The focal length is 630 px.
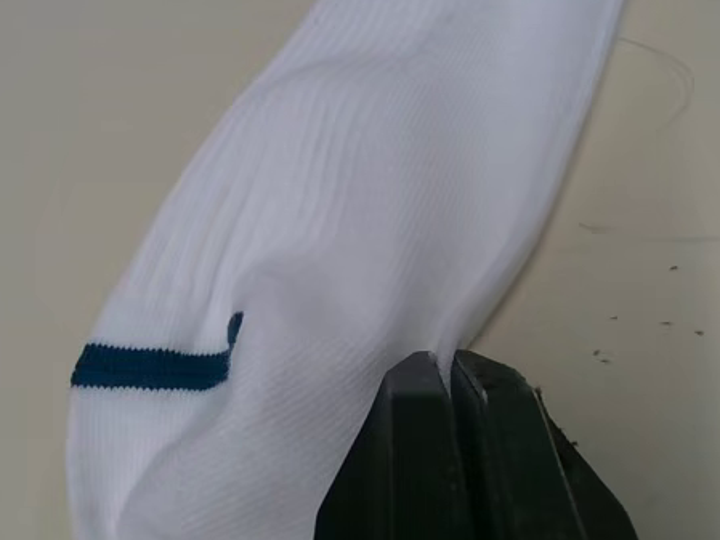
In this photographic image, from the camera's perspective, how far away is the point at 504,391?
0.073m

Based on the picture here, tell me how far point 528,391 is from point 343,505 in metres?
0.025

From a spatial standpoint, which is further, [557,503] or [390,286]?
[390,286]

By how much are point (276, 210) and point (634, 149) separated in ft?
0.224

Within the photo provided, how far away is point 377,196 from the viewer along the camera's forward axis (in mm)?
109

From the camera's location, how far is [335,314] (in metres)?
0.096

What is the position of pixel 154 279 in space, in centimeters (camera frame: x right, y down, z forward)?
(-3.6, 0.2, 11.4)

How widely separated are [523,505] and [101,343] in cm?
8.0

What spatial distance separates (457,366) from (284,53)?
91 mm

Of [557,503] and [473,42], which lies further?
[473,42]

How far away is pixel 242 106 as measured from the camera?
0.132 meters

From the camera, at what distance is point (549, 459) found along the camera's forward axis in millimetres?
64

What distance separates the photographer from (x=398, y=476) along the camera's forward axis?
0.207 feet

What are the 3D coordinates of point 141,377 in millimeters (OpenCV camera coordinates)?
(-35, 18, 105)

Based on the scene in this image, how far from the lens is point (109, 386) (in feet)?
0.349

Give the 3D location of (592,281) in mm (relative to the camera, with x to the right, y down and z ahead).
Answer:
(41, 2, 111)

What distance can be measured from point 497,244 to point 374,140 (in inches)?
1.13

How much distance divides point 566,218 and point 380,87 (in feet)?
0.140

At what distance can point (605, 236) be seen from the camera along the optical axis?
0.373ft

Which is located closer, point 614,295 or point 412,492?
point 412,492

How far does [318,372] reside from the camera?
0.296 feet
